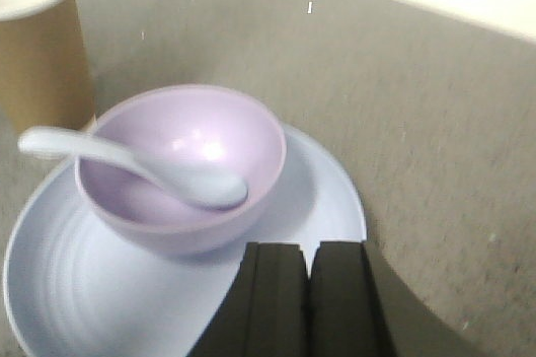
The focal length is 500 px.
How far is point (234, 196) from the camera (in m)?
0.372
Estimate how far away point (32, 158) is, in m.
0.399
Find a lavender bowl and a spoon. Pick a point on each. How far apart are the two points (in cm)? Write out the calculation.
Lavender bowl: pixel (183, 123), depth ≈ 38.6 cm
Spoon: pixel (209, 186), depth ≈ 37.6 cm
Gap across the image ≈ 5.2 cm
Depth gap = 38.6 - 37.6 = 1.0 cm
Distance = sqrt(gap across the image^2 + depth gap^2) = sqrt(5.2^2 + 1.0^2) = 5.3 cm
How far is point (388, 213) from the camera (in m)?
0.382
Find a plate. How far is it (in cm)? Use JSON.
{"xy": [107, 315], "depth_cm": 30.1}
